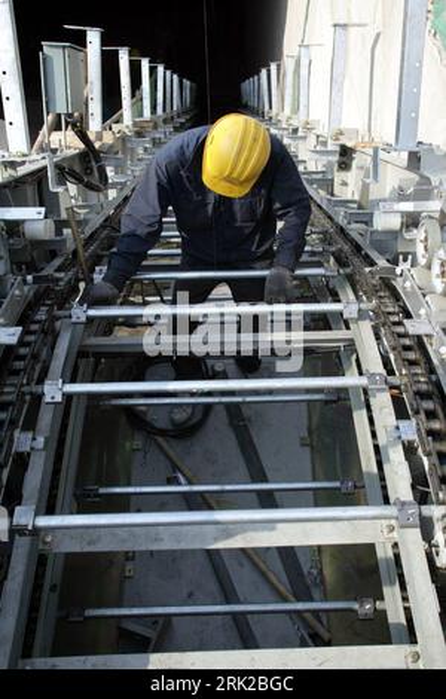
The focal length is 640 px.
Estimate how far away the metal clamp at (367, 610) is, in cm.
245.9
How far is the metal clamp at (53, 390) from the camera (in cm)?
259.2
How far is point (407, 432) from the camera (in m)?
2.46
